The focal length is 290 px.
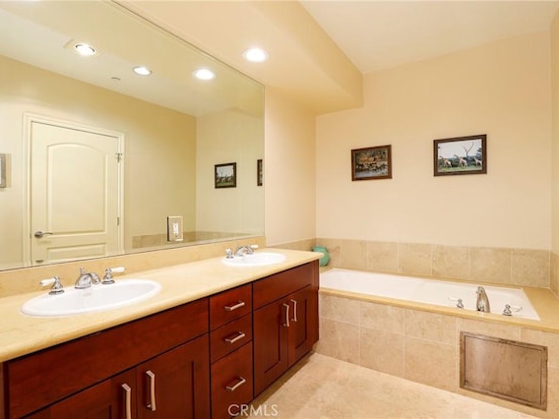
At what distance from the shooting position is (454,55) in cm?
263

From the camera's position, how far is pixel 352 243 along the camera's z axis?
3.16 metres

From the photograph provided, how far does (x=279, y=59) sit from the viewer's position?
81.6 inches

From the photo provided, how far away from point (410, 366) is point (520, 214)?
1.52 m

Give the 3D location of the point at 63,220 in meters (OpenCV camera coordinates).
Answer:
(-1.08, 0.06, 1.47)

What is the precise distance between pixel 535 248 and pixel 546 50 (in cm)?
155

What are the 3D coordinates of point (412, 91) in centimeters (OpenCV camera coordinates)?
(128, -113, 283)

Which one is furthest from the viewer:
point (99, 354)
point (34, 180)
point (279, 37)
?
point (279, 37)

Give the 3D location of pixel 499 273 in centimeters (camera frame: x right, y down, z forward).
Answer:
(185, 54, 247)

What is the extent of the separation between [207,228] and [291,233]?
1013 mm

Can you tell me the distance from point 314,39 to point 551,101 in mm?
1890

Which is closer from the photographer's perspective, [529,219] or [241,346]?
[241,346]

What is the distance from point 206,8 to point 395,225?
2.41m

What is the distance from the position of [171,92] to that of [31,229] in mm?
1181

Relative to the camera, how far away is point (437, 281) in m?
2.59

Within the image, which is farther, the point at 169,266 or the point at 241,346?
the point at 169,266

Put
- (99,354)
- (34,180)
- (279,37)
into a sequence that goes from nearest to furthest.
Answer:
(99,354) < (34,180) < (279,37)

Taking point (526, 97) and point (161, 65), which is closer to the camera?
point (161, 65)

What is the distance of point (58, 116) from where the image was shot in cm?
151

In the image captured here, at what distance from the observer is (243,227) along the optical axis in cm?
255

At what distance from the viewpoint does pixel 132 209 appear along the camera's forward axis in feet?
5.75

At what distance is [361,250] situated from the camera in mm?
3114

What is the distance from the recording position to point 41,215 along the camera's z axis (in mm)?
1406
